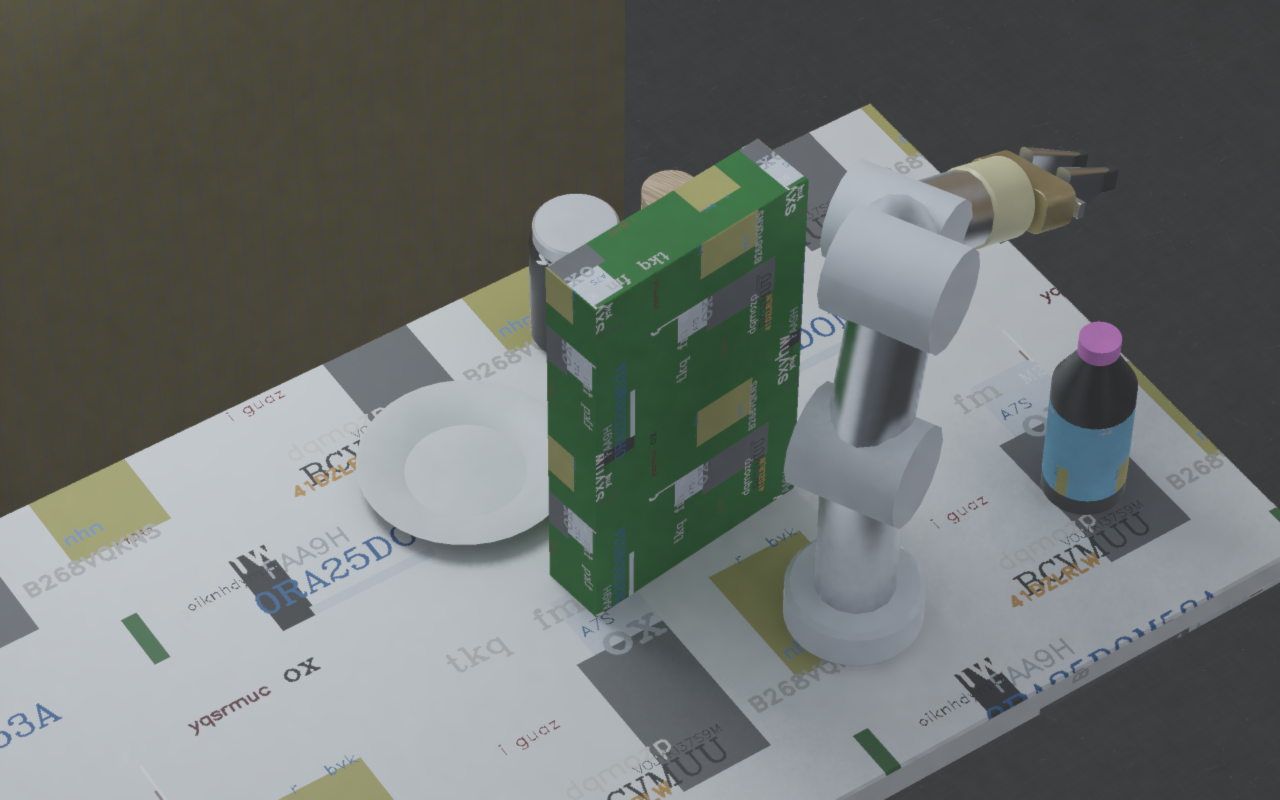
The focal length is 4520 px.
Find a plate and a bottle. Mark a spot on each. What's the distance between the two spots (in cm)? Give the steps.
Plate: pixel (458, 462), depth ≈ 325.7 cm
Bottle: pixel (1089, 424), depth ≈ 316.1 cm
Offset in the image plane ≈ 44.6 cm
Depth offset = 325.7 - 316.1 = 9.6 cm
Total distance = √(offset in the image plane² + depth offset²) = √(44.6² + 9.6²) = 45.6 cm
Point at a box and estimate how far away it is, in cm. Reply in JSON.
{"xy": [673, 374], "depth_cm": 304.3}
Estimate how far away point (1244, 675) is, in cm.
415.9
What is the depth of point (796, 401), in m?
3.18
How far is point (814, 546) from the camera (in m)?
3.17
